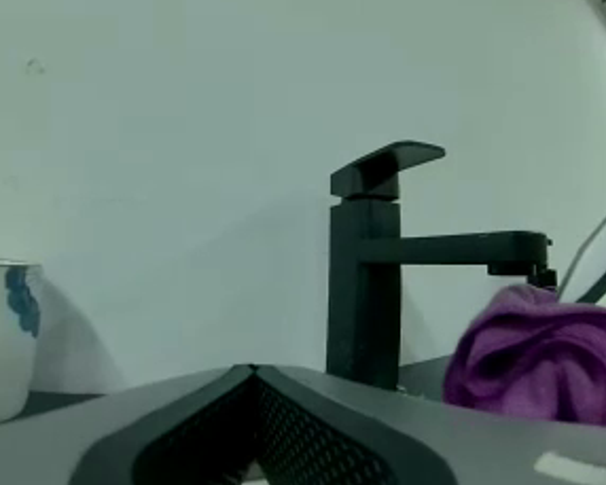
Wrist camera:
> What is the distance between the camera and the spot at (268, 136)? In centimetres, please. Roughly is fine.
Somewhere near 27 centimetres.
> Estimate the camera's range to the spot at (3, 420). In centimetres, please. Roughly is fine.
The spot at (3, 420) sits about 13 centimetres away.
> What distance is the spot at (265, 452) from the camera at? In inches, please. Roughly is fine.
That's 4 inches.
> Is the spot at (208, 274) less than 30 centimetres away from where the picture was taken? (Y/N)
Y
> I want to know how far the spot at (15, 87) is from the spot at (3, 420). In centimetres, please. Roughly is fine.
My estimate is 24 centimetres.
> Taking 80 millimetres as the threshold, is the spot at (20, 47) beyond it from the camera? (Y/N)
Y
